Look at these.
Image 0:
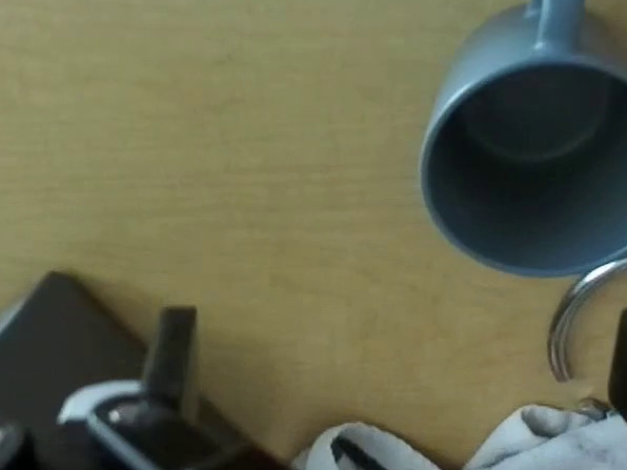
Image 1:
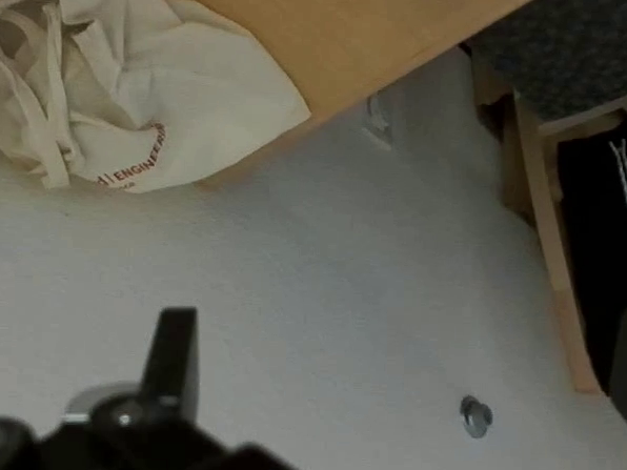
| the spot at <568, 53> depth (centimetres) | 112.0 |
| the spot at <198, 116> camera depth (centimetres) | 72.3 |
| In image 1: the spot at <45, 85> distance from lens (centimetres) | 61.7 |
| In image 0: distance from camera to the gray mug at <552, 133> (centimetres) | 36.1 |
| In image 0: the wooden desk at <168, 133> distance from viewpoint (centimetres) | 39.7 |
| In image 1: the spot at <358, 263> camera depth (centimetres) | 108.6 |
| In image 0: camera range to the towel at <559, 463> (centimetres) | 44.4 |
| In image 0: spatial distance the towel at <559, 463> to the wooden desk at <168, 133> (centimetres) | 28.4 |
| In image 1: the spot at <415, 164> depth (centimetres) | 128.5 |
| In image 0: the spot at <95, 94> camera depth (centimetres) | 39.2 |
